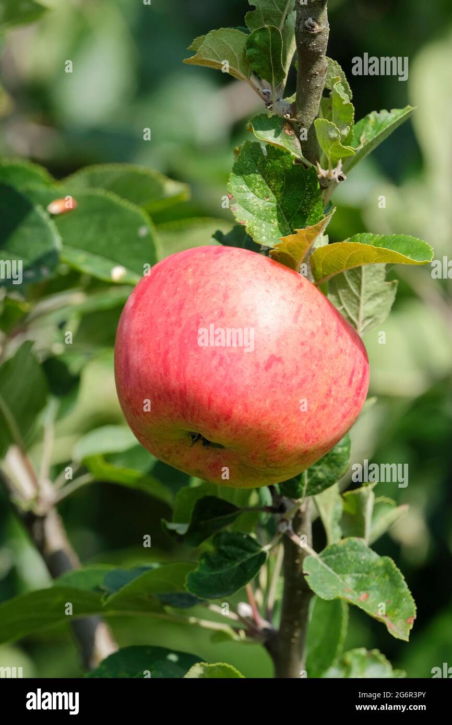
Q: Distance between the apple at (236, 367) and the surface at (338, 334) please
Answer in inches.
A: 1.3
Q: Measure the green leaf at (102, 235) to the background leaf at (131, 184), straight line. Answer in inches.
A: 1.8
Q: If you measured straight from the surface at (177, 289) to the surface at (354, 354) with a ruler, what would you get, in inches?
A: 2.2
